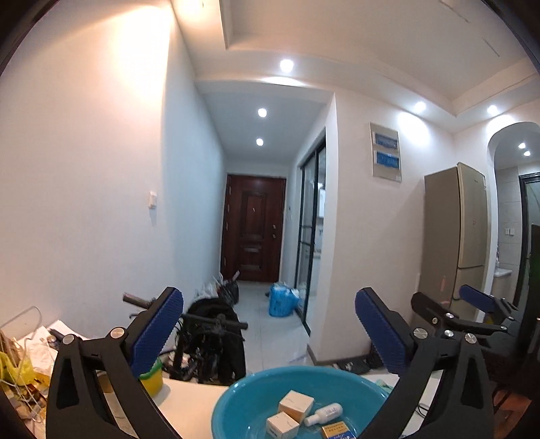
Compare the depth of the teal basin seen at column 236, row 402 and the dark wooden door seen at column 254, row 230; which is closer to the camera?
teal basin

Judge whether the point at column 323, row 310 lies more than 210 centimetres away from the camera. Answer yes or no.
No.

Find the depth of the yellow tub seen at column 152, row 377. Give it in cm.
31.1

Looking at this photo, is the point at column 438, row 150 or the point at column 132, row 171 farther from where the picture was taken?
point at column 438, row 150

Along the viewing direction, how far away is the black bicycle seen at column 206, row 341 in cm?
100.3

